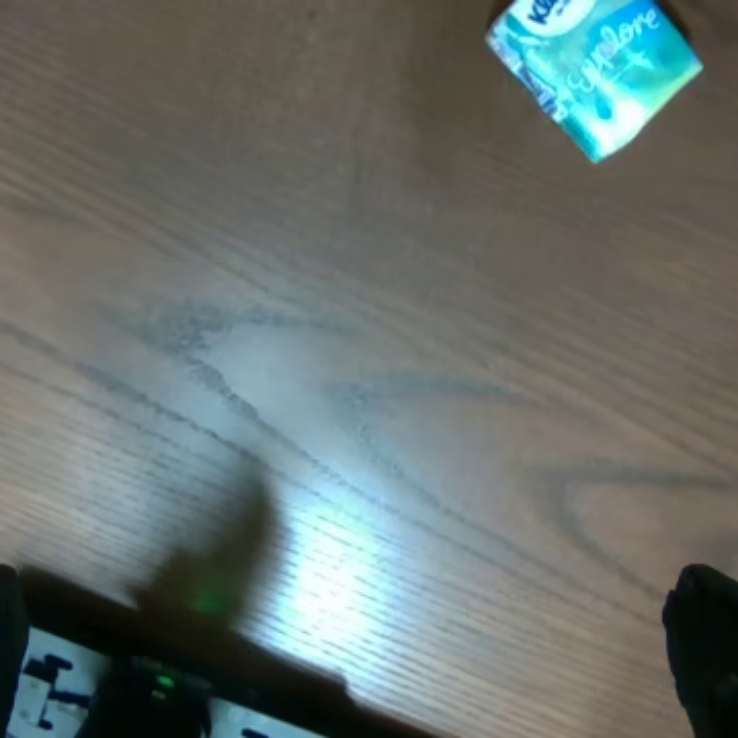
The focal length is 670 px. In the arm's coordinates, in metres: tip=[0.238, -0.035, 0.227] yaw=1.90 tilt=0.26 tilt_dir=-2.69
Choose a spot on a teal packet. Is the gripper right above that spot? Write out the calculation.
Teal packet: pixel (601, 58)
Going straight down, the gripper lands at: (351, 342)
Error right in the image ≈ 0.101 m
Error up in the image ≈ 0.124 m
Image right, in the arm's axes = (cos(yaw), sin(yaw)) = (cos(1.90), sin(1.90)) = (-0.323, 0.946)
Image up, in the arm's axes = (-sin(yaw), cos(yaw)) = (-0.946, -0.323)
Move = error right * image right + error up * image up = 0.101 * (-0.323, 0.946) + 0.124 * (-0.946, -0.323) = (-0.150, 0.055) m
Goal = tip + move = (0.238, -0.035) + (-0.150, 0.055) = (0.088, 0.020) m
Distance to move = sqrt((-0.150)^2 + 0.055^2) = 0.160 m
Lined up (within 0.02 m)? 0.160 >= 0.02, so no
